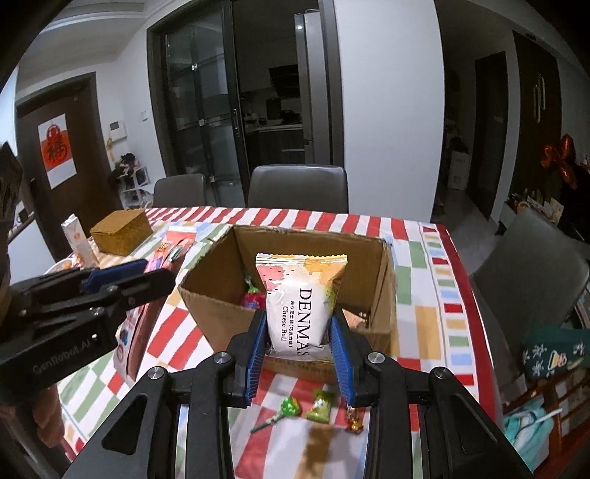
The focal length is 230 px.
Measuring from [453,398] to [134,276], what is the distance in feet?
0.532

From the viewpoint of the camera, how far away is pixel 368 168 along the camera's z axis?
1.258m

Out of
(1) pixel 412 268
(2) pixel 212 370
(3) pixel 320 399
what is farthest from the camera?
(1) pixel 412 268

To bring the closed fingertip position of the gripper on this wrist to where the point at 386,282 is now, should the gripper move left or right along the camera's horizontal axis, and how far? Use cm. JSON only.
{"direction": "right", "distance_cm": 10.3}

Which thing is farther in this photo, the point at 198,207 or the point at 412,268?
the point at 198,207

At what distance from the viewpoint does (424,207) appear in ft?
4.204

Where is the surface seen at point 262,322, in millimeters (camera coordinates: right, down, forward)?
(-17, 32, 104)

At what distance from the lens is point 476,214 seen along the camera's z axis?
2.130 meters

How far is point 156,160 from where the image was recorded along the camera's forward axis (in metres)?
1.670

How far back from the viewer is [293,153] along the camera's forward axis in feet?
10.744

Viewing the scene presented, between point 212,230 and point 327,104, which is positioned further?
point 327,104

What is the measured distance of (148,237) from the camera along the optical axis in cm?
66.1

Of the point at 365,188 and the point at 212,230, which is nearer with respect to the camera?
the point at 212,230

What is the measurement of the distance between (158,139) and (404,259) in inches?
81.26

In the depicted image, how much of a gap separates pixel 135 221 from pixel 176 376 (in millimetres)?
743

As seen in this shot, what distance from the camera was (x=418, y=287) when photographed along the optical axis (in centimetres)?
40.3

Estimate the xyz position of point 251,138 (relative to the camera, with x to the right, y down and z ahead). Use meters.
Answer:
(-0.715, -1.760, 3.108)

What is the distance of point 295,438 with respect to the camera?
214 mm

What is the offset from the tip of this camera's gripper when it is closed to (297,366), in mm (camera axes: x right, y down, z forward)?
(-2, 98, 121)

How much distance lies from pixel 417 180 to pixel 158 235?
1370 millimetres

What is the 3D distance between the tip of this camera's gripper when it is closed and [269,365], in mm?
191

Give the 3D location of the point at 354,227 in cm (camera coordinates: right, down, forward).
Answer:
(15.1, -7.0, 60.0)

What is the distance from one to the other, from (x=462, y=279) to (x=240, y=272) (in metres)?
0.456

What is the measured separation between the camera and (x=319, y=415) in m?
0.228

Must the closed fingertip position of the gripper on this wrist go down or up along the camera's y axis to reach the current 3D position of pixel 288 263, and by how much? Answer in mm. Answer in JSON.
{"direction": "up", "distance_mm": 32}

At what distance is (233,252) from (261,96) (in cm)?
377.2

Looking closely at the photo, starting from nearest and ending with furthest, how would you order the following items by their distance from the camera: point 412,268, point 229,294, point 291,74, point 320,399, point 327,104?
1. point 320,399
2. point 229,294
3. point 412,268
4. point 327,104
5. point 291,74
